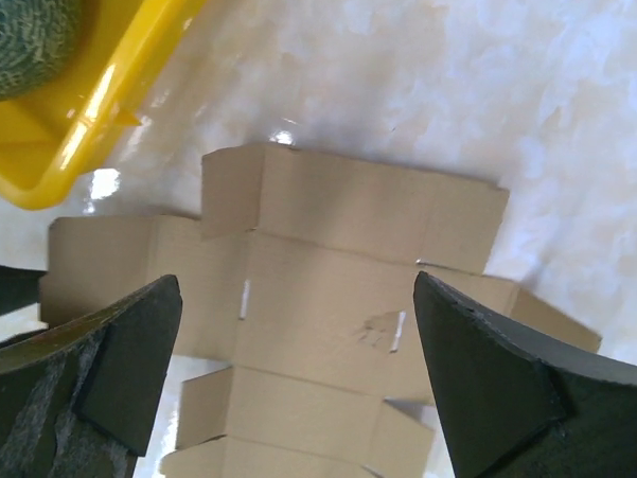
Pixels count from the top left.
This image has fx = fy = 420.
<question>From the wrist camera's view, which side of the green netted melon at column 24, row 11 faces toward the gripper: right or left?
(A) right (B) left</question>
<answer>(A) right</answer>
<question>If the camera panned left, would the yellow tray at column 34, row 141's distance from the centre of the view grow?
(A) yes (B) no</question>
<answer>(B) no</answer>
<question>Which way should the yellow tray at column 34, row 141 slide to get farther from the centre of the photo, left or right?
(A) left (B) right</question>
<answer>(A) left</answer>
